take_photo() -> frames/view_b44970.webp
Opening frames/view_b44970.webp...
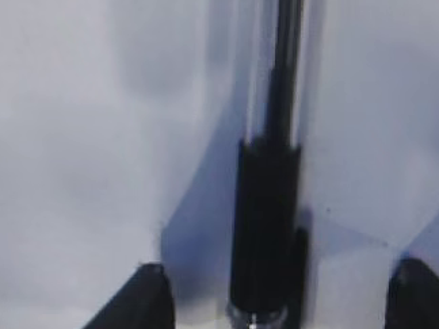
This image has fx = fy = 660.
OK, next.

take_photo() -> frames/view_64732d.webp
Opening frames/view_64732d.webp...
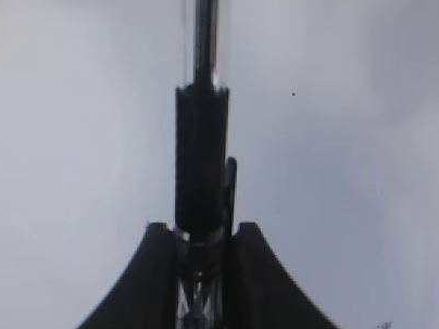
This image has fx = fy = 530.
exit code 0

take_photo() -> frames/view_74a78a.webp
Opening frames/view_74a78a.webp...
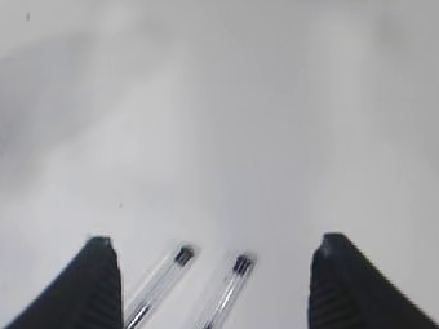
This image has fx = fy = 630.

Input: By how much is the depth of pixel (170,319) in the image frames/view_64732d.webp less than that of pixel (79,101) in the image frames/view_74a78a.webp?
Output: 10.4 inches
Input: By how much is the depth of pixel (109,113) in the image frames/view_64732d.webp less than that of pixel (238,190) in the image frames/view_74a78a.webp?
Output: 4.7 inches
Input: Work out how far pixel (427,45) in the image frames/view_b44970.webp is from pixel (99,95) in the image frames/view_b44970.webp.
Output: 2.1 inches
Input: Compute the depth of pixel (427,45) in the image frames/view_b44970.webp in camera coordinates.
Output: 3.9 inches
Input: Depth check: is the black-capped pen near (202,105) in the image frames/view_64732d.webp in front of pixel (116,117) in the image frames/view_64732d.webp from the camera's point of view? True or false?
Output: True
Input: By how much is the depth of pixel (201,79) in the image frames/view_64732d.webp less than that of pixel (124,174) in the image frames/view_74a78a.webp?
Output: 10.0 inches
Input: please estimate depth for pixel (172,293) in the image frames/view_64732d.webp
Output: 3.7 inches
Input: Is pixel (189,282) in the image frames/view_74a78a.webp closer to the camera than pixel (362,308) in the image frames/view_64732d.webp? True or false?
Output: False
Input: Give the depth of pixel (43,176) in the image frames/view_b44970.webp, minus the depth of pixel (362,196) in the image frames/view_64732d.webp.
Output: -4.6 inches
